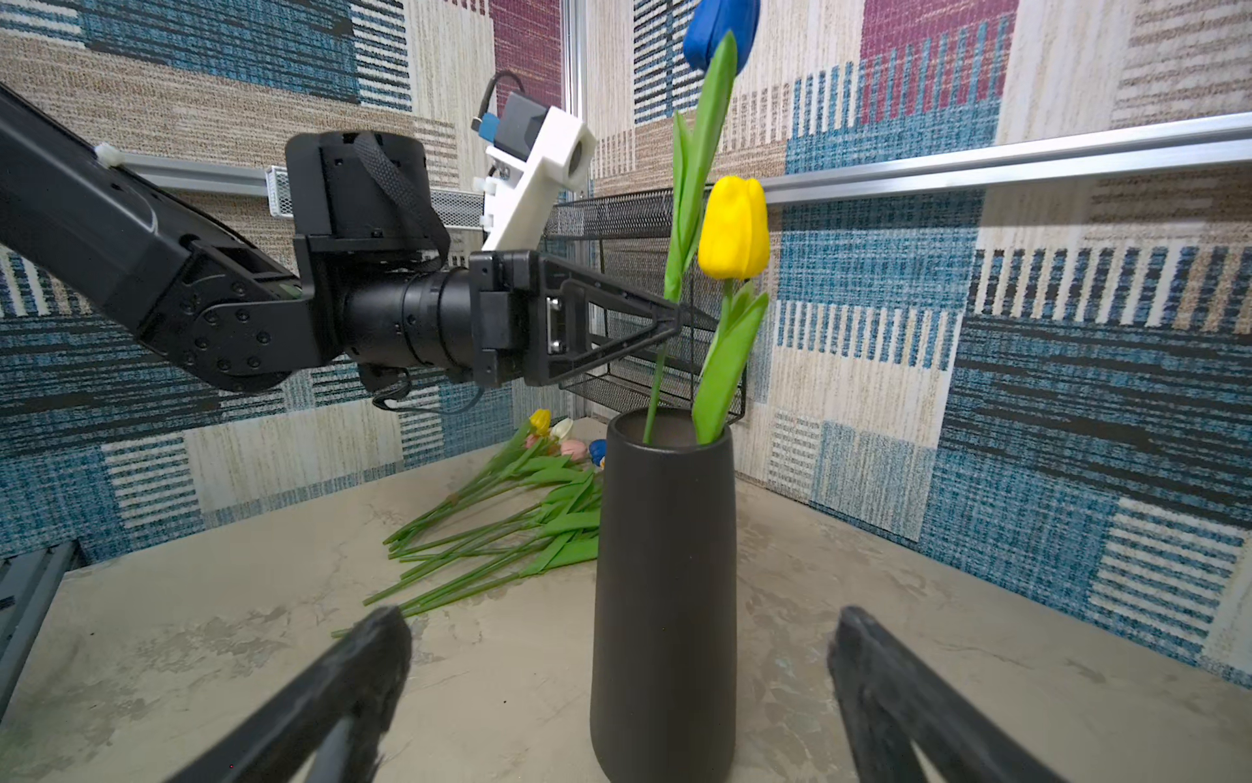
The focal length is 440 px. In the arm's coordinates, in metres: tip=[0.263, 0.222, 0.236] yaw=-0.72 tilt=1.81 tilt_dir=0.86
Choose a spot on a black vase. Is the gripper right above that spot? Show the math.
Black vase: pixel (662, 659)
Spot straight below the gripper: below the image
Gap right in the image: about 0.026 m
Gap up in the image: about 0.122 m
Image right, in the arm's axes = (cos(yaw), sin(yaw)) = (cos(-0.72), sin(-0.72)) = (0.752, -0.659)
Image up, in the arm's axes = (-sin(yaw), cos(yaw)) = (0.659, 0.752)
Move = gap right * image right + gap up * image up = 0.026 * (0.752, -0.659) + 0.122 * (0.659, 0.752) = (0.100, 0.075) m
New position = tip + move = (0.263, 0.222) + (0.100, 0.075) = (0.363, 0.297) m
Distance to move = sqrt(0.100^2 + 0.075^2) = 0.125 m
Lined up (within 0.02 m)? 0.125 >= 0.02, so no
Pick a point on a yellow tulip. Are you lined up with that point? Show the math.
Yellow tulip: pixel (737, 221)
Spot straight below the gripper: below the image
Gap right in the image: about 0.053 m
Gap up in the image: about 0.124 m
Image right, in the arm's axes = (cos(yaw), sin(yaw)) = (cos(-0.72), sin(-0.72)) = (0.752, -0.659)
Image up, in the arm's axes = (-sin(yaw), cos(yaw)) = (0.659, 0.752)
Move = gap right * image right + gap up * image up = 0.053 * (0.752, -0.659) + 0.124 * (0.659, 0.752) = (0.122, 0.058) m
New position = tip + move = (0.263, 0.222) + (0.122, 0.058) = (0.385, 0.280) m
Distance to move = sqrt(0.122^2 + 0.058^2) = 0.135 m
Lined up (within 0.02 m)? 0.135 >= 0.02, so no
